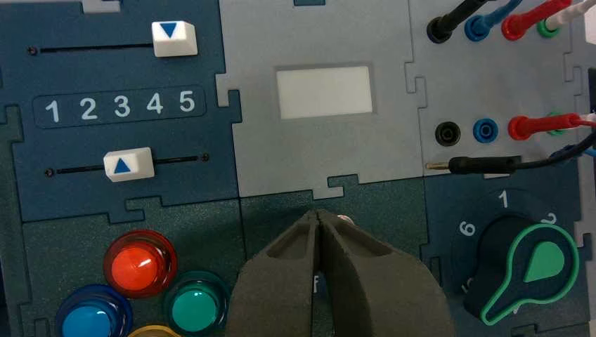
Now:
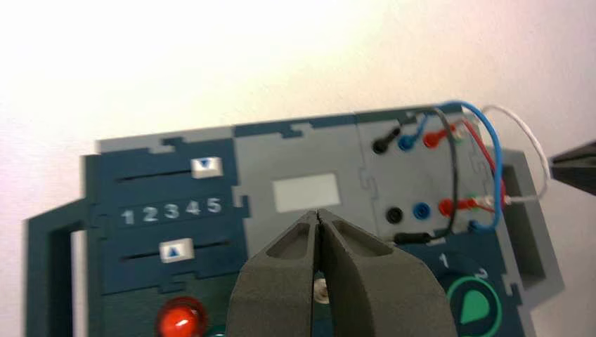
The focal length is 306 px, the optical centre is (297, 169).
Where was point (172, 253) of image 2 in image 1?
[123, 168]
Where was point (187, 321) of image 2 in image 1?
[149, 262]
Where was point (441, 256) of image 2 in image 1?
[501, 194]
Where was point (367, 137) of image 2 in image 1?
[421, 13]
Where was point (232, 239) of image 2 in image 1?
[212, 153]
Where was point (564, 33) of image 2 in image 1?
out of view
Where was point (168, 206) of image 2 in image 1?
[117, 99]
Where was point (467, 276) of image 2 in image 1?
[539, 223]
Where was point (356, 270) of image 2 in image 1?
on the gripper
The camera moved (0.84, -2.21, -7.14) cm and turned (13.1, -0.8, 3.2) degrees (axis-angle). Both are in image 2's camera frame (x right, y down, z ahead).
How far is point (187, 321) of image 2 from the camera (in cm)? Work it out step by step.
Same point in image 1: (149, 262)
Lens distortion: small
Corrected for the turn = (149, 262) rotated by (-13.1, 0.8, -3.2) degrees = (147, 354)
Parallax in x = 147 - 187 = -40 px
Pixels from centre = 147 - 297 = -150 px
Depth = (focal length * move right - pixels from centre * move ahead) / parallax = (306 * 0.84 - (-150) * (-7.14)) / (-40) = (257.04 - 1071) / (-40) = -813.96 / (-40) = 20.3 cm
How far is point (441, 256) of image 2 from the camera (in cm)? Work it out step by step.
Same point in image 1: (501, 194)
Lens distortion: small
Corrected for the turn = (501, 194) rotated by (-13.1, 0.8, -3.2) degrees = (519, 255)
Parallax in x = 519 - 441 = 78 px
Pixels from centre = 519 - 297 = 222 px
Depth = (focal length * move right - pixels from centre * move ahead) / parallax = (306 * 0.84 - 222 * (-7.14)) / 78 = (257.04 - (-1585.08)) / 78 = 1842.12 / 78 = 23.6 cm
